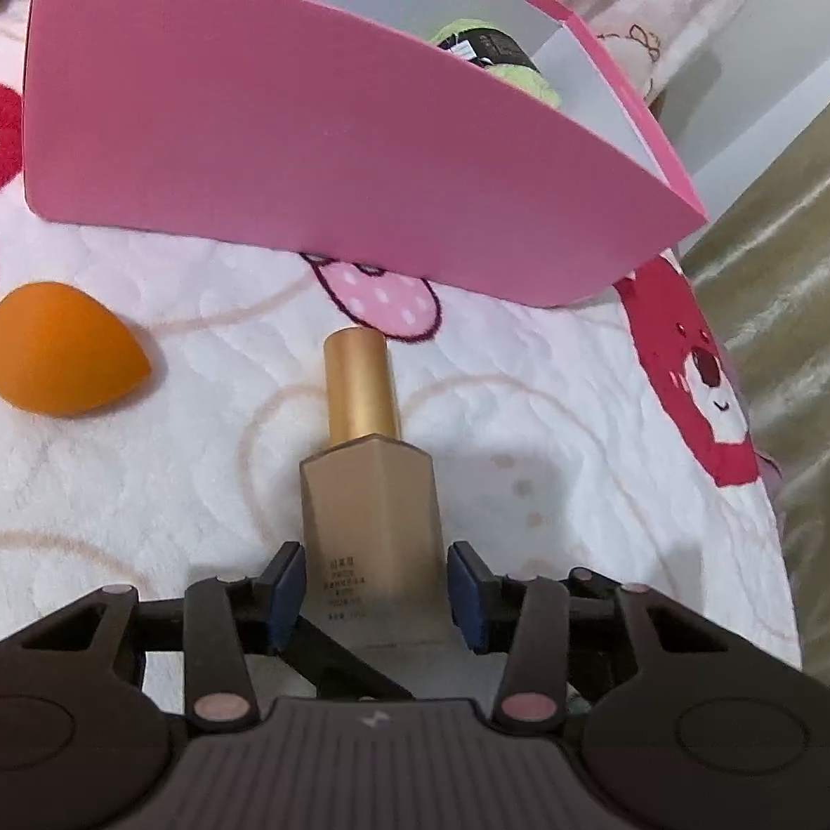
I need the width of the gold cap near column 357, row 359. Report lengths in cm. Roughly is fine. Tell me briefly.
Around 2 cm, I'd say.
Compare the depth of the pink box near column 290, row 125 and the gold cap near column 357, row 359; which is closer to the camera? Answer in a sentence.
I'd say the pink box.
